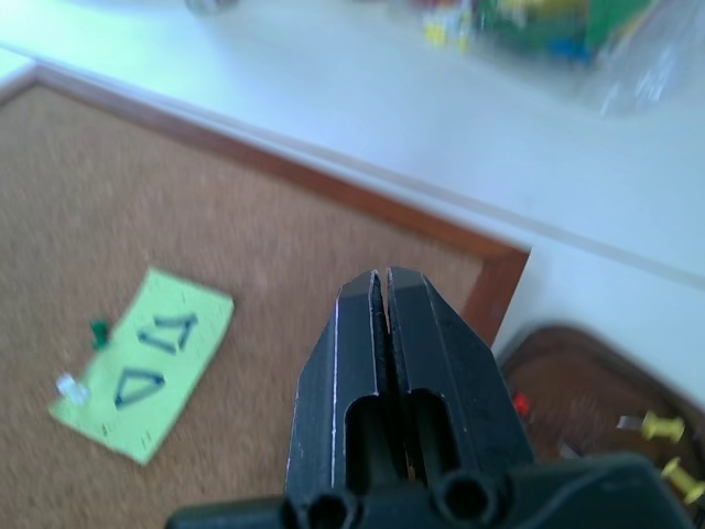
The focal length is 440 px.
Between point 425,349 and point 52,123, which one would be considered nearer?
point 425,349

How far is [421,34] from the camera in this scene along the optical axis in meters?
0.33

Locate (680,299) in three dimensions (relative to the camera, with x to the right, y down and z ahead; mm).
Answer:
(162, 17, 210)

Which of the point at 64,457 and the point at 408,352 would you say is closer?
the point at 408,352

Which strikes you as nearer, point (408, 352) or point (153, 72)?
point (408, 352)

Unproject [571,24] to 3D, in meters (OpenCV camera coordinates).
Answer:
(0.144, -0.156, 0.277)

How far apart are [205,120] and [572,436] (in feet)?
0.89

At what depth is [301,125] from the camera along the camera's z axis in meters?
0.28

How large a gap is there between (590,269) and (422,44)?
0.702ft

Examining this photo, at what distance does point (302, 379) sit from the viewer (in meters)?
0.07

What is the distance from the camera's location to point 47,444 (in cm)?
17.5

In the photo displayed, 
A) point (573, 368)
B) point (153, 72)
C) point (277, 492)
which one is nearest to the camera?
point (277, 492)

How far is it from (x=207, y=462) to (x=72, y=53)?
13.09 inches

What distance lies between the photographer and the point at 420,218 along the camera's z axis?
9.12 inches

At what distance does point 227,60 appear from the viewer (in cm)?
32.3

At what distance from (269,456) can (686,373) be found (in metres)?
0.18

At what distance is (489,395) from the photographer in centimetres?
6.2

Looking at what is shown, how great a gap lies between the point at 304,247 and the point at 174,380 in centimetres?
8.7

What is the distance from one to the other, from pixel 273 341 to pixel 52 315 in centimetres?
11.0

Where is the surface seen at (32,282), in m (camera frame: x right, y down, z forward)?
(-0.161, 0.009, 0.217)

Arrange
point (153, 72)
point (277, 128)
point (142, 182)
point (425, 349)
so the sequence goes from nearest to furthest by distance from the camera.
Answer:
point (425, 349), point (142, 182), point (277, 128), point (153, 72)

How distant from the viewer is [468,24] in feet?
1.01

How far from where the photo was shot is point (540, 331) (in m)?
0.20
